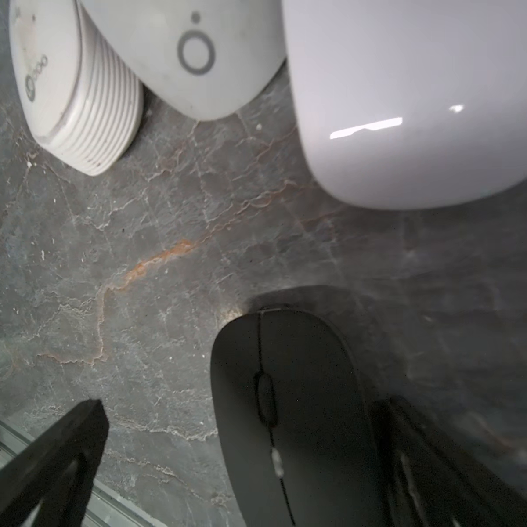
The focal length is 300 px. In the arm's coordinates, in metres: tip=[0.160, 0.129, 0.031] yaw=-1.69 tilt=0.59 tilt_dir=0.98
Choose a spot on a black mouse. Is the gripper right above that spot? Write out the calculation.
Black mouse: pixel (283, 360)
Going straight down, the gripper lands at: (253, 411)
Gap right in the image ≈ 0.009 m
Gap up in the image ≈ 0.019 m
Image right, in the arm's axes = (cos(yaw), sin(yaw)) = (cos(-1.69), sin(-1.69)) = (-0.119, -0.993)
Image up, in the arm's axes = (-sin(yaw), cos(yaw)) = (0.993, -0.119)
Move = gap right × image right + gap up × image up = 0.009 × (-0.119, -0.993) + 0.019 × (0.993, -0.119) = (0.018, -0.011) m
Goal = tip + move = (0.160, 0.129) + (0.018, -0.011) = (0.178, 0.118) m
Distance to move = √(0.018² + (-0.011)²) = 0.021 m
Lined up (within 0.02 m)? 0.021 ≥ 0.02, so no
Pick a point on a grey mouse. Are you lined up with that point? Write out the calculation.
Grey mouse: pixel (187, 50)
Going straight down, the gripper lands at: (253, 411)
Gap right in the image ≈ -0.024 m
Gap up in the image ≈ 0.107 m
Image right, in the arm's axes = (cos(yaw), sin(yaw)) = (cos(-1.69), sin(-1.69)) = (-0.119, -0.993)
Image up, in the arm's axes = (-sin(yaw), cos(yaw)) = (0.993, -0.119)
Move = gap right × image right + gap up × image up = -0.024 × (-0.119, -0.993) + 0.107 × (0.993, -0.119) = (0.109, 0.011) m
Goal = tip + move = (0.160, 0.129) + (0.109, 0.011) = (0.269, 0.140) m
Distance to move = √(0.109² + 0.011²) = 0.110 m
Lined up (within 0.02 m)? 0.110 ≥ 0.02, so no
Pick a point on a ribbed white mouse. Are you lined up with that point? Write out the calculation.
Ribbed white mouse: pixel (73, 91)
Going straight down, the gripper lands at: (253, 411)
Gap right in the image ≈ -0.077 m
Gap up in the image ≈ 0.104 m
Image right, in the arm's axes = (cos(yaw), sin(yaw)) = (cos(-1.69), sin(-1.69)) = (-0.119, -0.993)
Image up, in the arm's axes = (-sin(yaw), cos(yaw)) = (0.993, -0.119)
Move = gap right × image right + gap up × image up = -0.077 × (-0.119, -0.993) + 0.104 × (0.993, -0.119) = (0.112, 0.064) m
Goal = tip + move = (0.160, 0.129) + (0.112, 0.064) = (0.272, 0.193) m
Distance to move = √(0.112² + 0.064²) = 0.129 m
Lined up (within 0.02 m)? 0.129 ≥ 0.02, so no
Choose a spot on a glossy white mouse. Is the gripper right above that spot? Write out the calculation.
Glossy white mouse: pixel (434, 101)
Going straight down, the gripper lands at: (253, 411)
Gap right in the image ≈ 0.042 m
Gap up in the image ≈ 0.088 m
Image right, in the arm's axes = (cos(yaw), sin(yaw)) = (cos(-1.69), sin(-1.69)) = (-0.119, -0.993)
Image up, in the arm's axes = (-sin(yaw), cos(yaw)) = (0.993, -0.119)
Move = gap right × image right + gap up × image up = 0.042 × (-0.119, -0.993) + 0.088 × (0.993, -0.119) = (0.082, -0.052) m
Goal = tip + move = (0.160, 0.129) + (0.082, -0.052) = (0.242, 0.077) m
Distance to move = √(0.082² + (-0.052)²) = 0.097 m
Lined up (within 0.02 m)? 0.097 ≥ 0.02, so no
